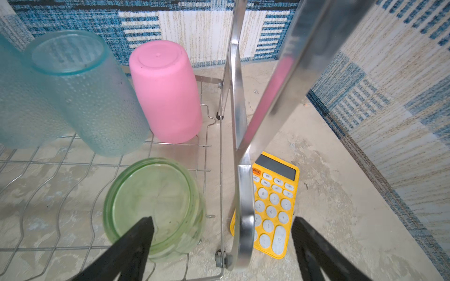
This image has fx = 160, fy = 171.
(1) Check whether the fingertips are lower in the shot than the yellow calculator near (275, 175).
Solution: Yes.
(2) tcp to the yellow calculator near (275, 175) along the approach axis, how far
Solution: 15.5 cm.
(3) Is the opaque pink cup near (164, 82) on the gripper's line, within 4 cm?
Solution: No.
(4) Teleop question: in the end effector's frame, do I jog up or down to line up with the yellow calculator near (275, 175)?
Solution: Down.
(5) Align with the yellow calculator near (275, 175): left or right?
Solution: Right.
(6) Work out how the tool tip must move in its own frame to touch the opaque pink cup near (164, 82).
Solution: Left by 5.4 cm; up by 6.4 cm; forward by 9.9 cm.
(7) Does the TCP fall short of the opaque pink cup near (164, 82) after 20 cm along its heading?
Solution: No.
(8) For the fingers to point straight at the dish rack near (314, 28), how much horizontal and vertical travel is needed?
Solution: Right by 2.7 cm; up by 9.3 cm.
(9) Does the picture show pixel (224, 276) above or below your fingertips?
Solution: Below.
